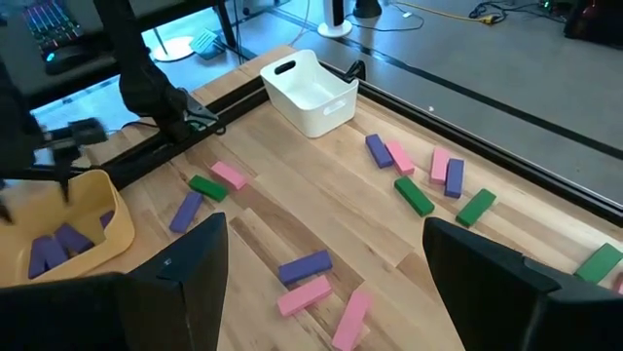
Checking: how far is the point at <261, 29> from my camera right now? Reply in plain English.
Close to 2.929 metres.
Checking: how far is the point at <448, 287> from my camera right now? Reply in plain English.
Close to 0.094 metres.
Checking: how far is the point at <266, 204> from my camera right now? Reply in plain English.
Close to 0.553 metres.
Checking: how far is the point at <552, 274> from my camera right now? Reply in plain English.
Close to 0.067 metres.
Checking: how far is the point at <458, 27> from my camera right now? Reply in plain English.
Close to 2.591 metres.
